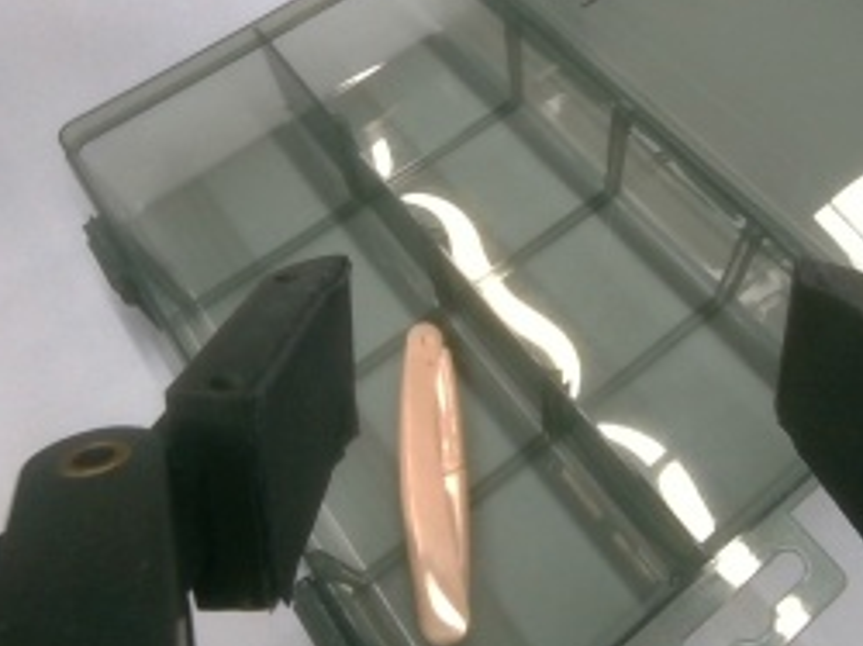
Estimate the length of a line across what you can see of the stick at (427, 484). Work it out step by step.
Physical size ~ 1.6 cm
Edge pixels: (403, 486), (468, 481)
Apparent size = sqrt((468 - 403)**2 + (486 - 481)**2) = 65 px
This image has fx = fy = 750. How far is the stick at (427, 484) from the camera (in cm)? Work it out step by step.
Depth = focal length * physical size / apparent size = 750 * 1.6 / 65 = 18.5 cm
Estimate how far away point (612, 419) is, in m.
0.203
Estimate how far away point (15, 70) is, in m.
0.280
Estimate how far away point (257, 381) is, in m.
0.068
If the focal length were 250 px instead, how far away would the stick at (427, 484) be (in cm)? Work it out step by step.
Depth = focal length * physical size / apparent size = 250 * 1.6 / 65 = 6.2 cm
